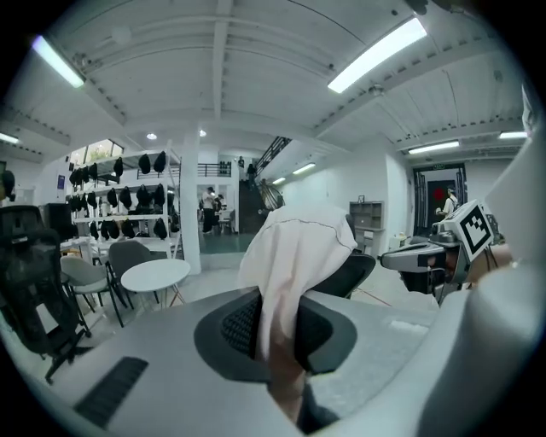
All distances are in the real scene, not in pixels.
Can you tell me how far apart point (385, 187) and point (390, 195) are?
0.645 ft

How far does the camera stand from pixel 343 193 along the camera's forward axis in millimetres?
3301

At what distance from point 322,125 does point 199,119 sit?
7.806 ft

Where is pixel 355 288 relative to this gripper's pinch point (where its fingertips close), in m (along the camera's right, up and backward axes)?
(0.333, -0.233, -0.336)

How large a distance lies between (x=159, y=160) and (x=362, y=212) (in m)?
3.935

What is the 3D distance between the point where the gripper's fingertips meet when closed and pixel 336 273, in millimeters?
423

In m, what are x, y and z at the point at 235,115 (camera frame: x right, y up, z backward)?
(-0.696, 1.896, -1.939)

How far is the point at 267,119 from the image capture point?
215.0 centimetres

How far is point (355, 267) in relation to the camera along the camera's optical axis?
401 millimetres

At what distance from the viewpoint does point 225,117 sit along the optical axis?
189.0 centimetres

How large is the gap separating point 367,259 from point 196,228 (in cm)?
219.1

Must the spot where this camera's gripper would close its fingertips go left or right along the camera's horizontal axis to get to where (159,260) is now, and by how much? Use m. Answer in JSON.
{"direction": "left", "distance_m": 0.976}

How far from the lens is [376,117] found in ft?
5.350

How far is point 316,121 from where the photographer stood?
221.3cm

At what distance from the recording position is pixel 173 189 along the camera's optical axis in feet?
5.380

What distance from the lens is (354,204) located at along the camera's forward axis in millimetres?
2968

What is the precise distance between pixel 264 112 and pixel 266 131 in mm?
384

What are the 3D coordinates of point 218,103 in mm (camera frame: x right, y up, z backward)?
(-833, 1777, -1502)

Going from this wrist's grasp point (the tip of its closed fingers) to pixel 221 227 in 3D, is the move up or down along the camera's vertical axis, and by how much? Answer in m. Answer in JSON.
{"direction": "down", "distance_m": 0.230}

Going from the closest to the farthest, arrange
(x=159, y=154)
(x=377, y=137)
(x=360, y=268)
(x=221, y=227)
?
(x=360, y=268) → (x=159, y=154) → (x=377, y=137) → (x=221, y=227)

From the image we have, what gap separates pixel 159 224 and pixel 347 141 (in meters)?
4.036

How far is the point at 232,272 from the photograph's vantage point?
6.941ft

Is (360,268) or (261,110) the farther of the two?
(261,110)

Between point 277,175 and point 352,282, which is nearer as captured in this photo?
point 352,282

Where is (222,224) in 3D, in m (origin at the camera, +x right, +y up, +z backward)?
(-1.726, -0.196, -4.205)

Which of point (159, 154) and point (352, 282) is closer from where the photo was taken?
point (352, 282)

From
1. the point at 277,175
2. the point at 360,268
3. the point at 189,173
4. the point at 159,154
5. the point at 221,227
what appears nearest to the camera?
the point at 360,268
